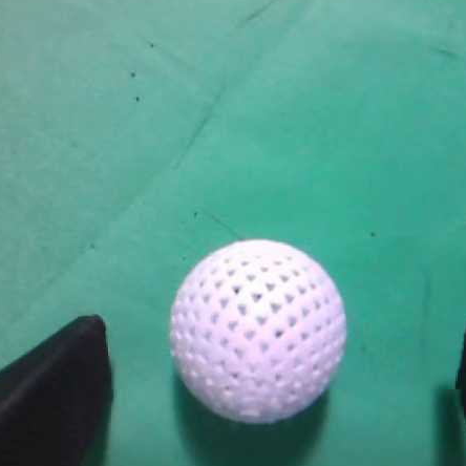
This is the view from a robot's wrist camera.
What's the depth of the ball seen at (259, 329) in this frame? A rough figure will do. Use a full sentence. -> Judging by eye, the ball seen at (259, 329) is 100 millimeters from the camera.
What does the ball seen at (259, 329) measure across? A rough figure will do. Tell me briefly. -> The ball seen at (259, 329) is roughly 38 millimeters across.
